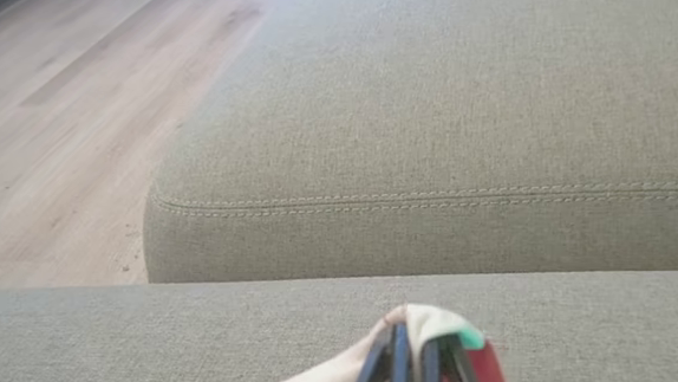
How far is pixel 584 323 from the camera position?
22.5 centimetres

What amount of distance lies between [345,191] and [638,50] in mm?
244

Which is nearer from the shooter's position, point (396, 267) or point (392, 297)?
point (392, 297)

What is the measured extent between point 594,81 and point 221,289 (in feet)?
0.949

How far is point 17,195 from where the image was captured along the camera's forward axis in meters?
1.311

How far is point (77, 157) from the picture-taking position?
1393 millimetres

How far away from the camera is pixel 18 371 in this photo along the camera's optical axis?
0.872 ft

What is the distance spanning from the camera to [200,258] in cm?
44.2

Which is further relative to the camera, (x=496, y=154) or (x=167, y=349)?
(x=496, y=154)

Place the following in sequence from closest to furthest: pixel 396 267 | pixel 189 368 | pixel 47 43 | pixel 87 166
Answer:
1. pixel 189 368
2. pixel 396 267
3. pixel 87 166
4. pixel 47 43

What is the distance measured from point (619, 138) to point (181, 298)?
0.281 meters

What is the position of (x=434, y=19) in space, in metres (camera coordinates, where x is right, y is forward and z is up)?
(0.085, 0.542, 0.150)

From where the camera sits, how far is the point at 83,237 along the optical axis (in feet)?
3.698

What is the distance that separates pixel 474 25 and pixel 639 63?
146 mm

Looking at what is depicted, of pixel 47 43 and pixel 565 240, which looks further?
pixel 47 43

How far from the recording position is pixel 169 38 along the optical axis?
1.933 metres

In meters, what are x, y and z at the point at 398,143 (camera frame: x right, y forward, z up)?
(0.042, 0.413, 0.032)

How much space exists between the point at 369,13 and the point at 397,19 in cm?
3.9

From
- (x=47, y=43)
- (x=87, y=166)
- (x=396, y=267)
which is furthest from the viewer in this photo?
(x=47, y=43)

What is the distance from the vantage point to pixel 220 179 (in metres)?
0.446

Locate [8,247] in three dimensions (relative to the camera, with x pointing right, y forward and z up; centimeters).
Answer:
(-61.4, 115.3, -11.1)

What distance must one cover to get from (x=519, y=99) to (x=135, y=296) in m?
0.278

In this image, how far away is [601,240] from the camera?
0.350 m
